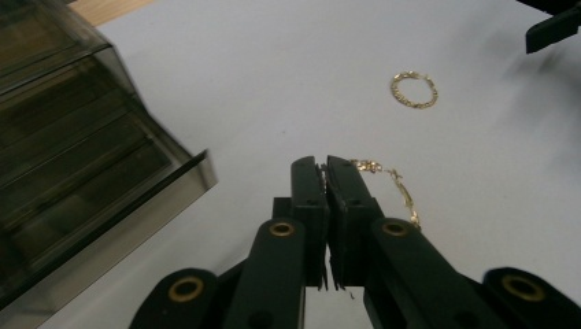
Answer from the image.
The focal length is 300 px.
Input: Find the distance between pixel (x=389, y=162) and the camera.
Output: 23.6 cm
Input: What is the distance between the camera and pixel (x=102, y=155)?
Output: 17.7 cm
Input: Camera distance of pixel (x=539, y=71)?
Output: 29.9 cm
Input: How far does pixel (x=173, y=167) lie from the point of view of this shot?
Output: 22.2 cm
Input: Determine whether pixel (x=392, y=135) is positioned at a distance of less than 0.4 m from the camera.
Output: Yes
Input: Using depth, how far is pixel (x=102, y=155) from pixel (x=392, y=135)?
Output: 21.2 cm
